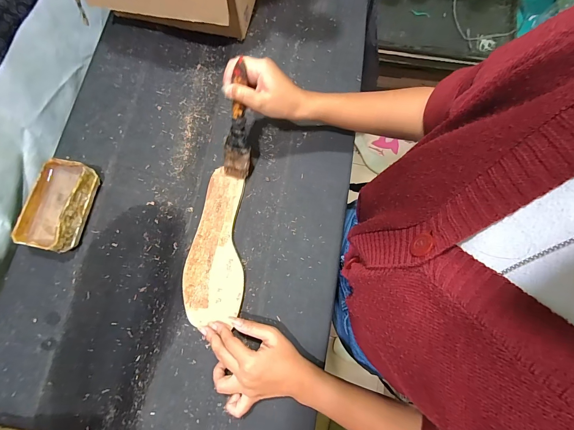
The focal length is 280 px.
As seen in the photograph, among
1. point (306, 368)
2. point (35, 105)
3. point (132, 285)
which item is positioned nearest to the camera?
point (306, 368)

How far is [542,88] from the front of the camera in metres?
0.19

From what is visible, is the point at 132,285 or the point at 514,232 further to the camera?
the point at 132,285

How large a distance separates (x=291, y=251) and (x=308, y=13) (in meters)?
0.43

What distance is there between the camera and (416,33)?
0.81m

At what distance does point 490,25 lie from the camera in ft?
2.65

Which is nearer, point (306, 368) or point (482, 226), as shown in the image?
point (482, 226)

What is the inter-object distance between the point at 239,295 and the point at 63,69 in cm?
71.3

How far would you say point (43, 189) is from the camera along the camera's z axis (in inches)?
16.20

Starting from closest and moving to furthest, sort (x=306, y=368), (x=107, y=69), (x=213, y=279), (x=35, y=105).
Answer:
(x=306, y=368), (x=213, y=279), (x=107, y=69), (x=35, y=105)

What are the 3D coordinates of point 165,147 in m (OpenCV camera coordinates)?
(-0.206, -0.115, 0.482)

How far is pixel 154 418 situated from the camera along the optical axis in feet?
1.20

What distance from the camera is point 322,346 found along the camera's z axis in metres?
0.39

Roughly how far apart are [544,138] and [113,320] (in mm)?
526

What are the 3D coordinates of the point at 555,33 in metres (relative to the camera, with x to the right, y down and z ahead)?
(0.182, -0.123, 0.192)

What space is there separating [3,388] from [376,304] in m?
0.49

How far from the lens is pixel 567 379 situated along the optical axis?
0.473ft

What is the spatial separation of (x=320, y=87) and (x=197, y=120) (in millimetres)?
220

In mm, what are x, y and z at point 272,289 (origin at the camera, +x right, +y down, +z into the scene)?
(-21, 106, 401)

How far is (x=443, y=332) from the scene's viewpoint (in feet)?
0.66

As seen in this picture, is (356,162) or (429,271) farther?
(356,162)

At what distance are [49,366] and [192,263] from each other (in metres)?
0.23

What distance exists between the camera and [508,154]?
0.19 m
